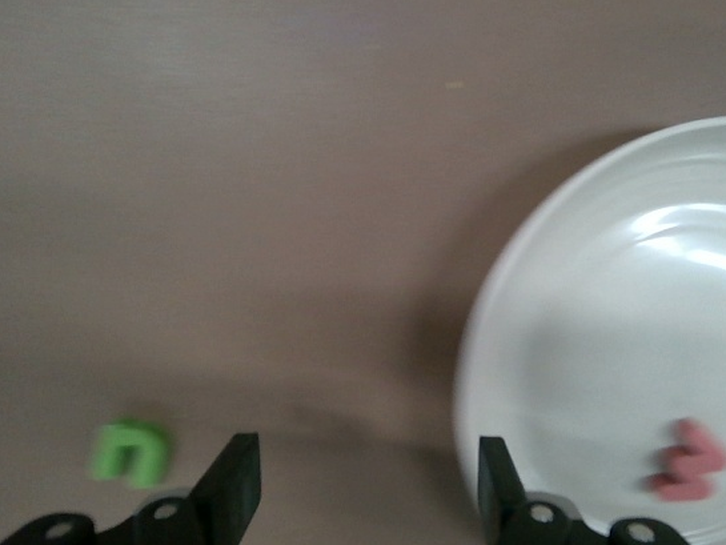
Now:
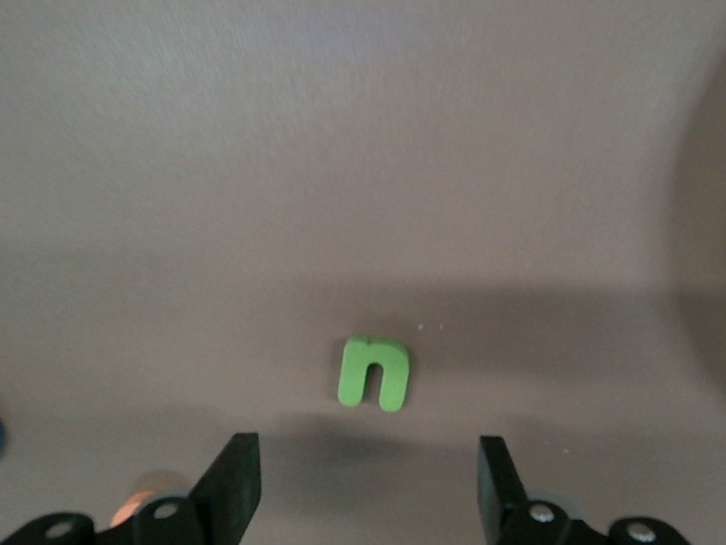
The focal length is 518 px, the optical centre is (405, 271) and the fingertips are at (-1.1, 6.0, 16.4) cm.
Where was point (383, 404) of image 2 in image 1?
[133, 483]
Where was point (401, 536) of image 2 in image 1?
out of view
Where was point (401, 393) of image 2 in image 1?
[155, 474]
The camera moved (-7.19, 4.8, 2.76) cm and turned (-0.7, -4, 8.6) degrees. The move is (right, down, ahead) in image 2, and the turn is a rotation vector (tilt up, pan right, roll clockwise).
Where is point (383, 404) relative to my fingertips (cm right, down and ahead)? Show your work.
In image 1: (133, 483)
Lens distortion: small
Corrected for the turn = (133, 483) rotated by (0.7, 4, -8.6) degrees = (211, 503)
Shift in x = 211 - 383 = -172 px
Pixels from centre = 211 - 405 = -194 px
Depth = (focal length · move right - pixels from centre · move ahead) / shift = (518 · (-7.19) - (-194) · 2.76) / (-172) = (-3724.42 - (-535.44)) / (-172) = -3188.98 / (-172) = 18.5 cm
Right of the camera = (x - centre x) · depth / focal length = (383 - 405) · 18.5 / 518 = -0.8 cm
Down from the camera = (y - centre y) · depth / focal length = (404 - 271) · 18.5 / 518 = 4.8 cm
Offset = (right, down, depth) - fingertips = (-0.8, 4.8, 18.5) - (-1.1, 6.0, 16.4) = (0.3, -1.2, 2.1) cm
If I closed now, would that point be between the fingertips? no
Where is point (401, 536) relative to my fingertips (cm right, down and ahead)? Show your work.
In image 1: out of view, so can't triangulate
Depth ≈ 19.6 cm
Right of the camera = (x - centre x) · depth / focal length = (401 - 405) · 19.6 / 518 = -0.2 cm
Down from the camera = (y - centre y) · depth / focal length = (536 - 271) · 19.6 / 518 = 10.0 cm
Offset = (right, down, depth) - fingertips = (-0.2, 10.0, 19.6) - (-1.1, 6.0, 16.4) = (0.9, 4.0, 3.2) cm
If I closed now, would that point be between the fingertips? no
